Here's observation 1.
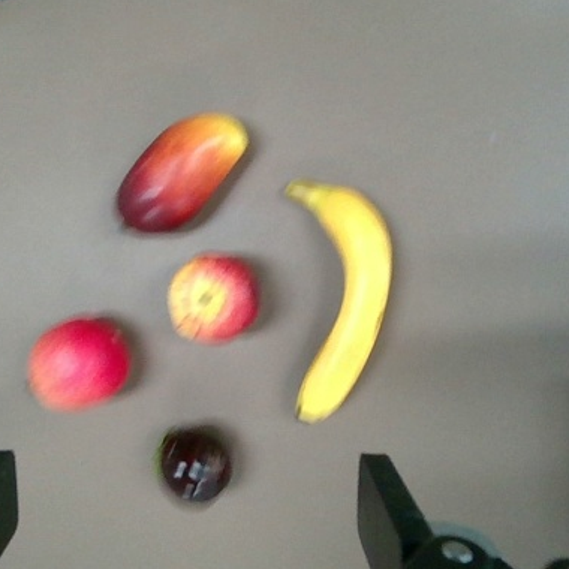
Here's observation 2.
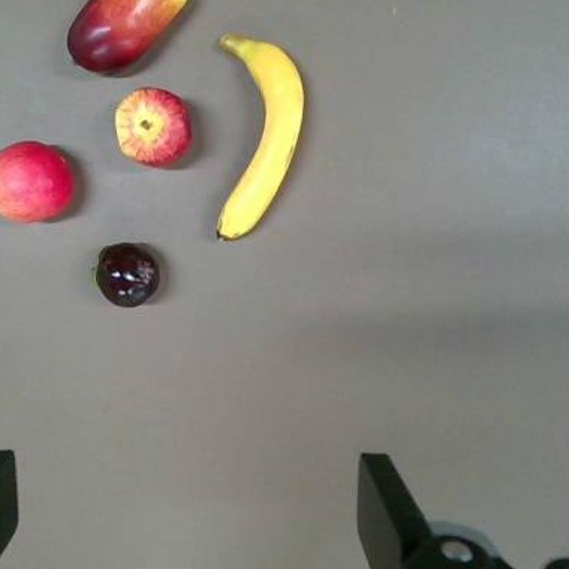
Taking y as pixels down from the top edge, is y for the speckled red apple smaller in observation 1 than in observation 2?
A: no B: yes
A
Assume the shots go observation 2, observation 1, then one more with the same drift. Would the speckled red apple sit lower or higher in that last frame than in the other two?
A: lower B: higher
A
